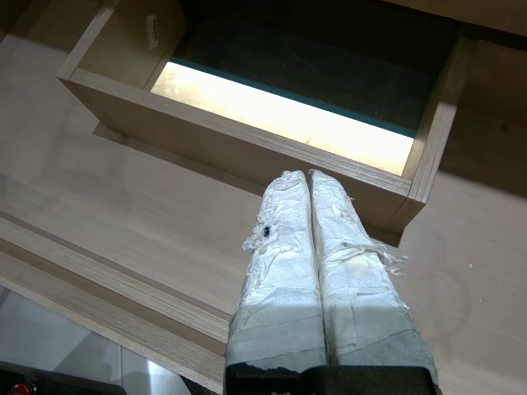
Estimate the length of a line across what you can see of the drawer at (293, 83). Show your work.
True size ≈ 40.9 cm
Opposite edges: (100, 11), (445, 140)
Size in the image = √((445 − 100)² + (140 − 11)²) = 368 px
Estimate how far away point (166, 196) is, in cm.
49.2
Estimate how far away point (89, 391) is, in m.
0.440
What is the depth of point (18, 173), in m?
0.520
